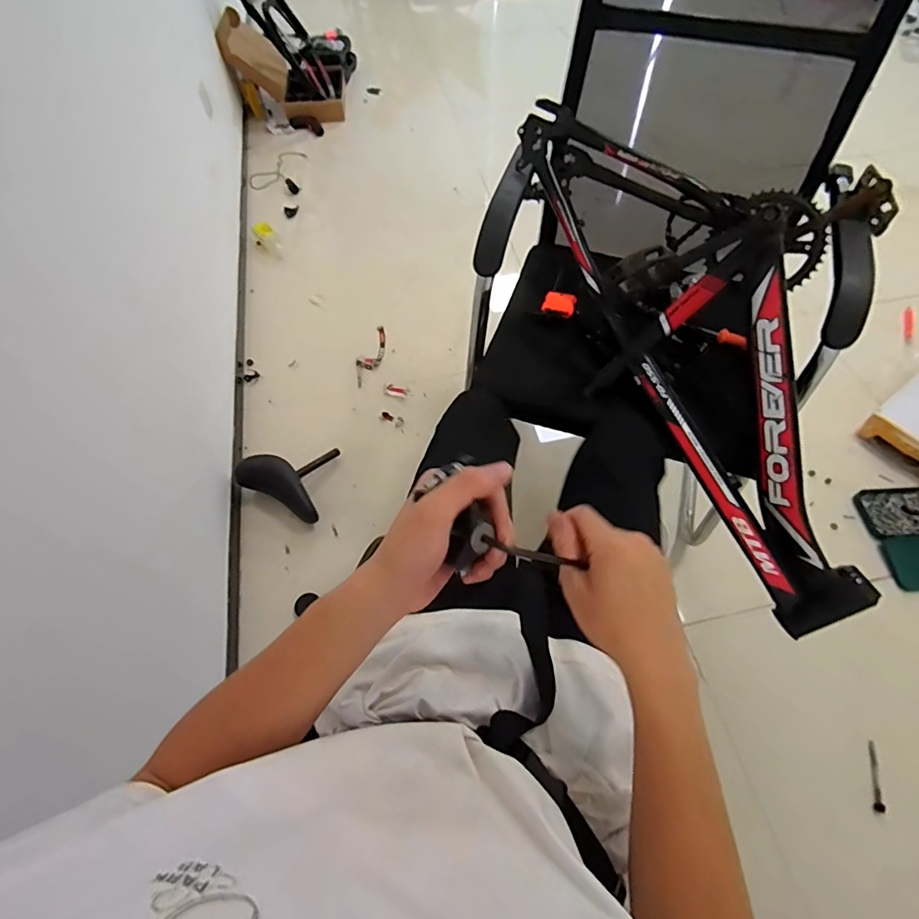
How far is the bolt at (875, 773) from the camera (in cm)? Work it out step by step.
Opposite edges: (868, 741), (880, 814)
Real size ≈ 13.8 cm
Apparent size = sqrt((880 - 868)^2 + (814 - 741)^2) = 74 px
Focal length ≈ 500 px
Distance = focal length * real size / apparent size = 500 * 13.8 / 74 = 93.2 cm
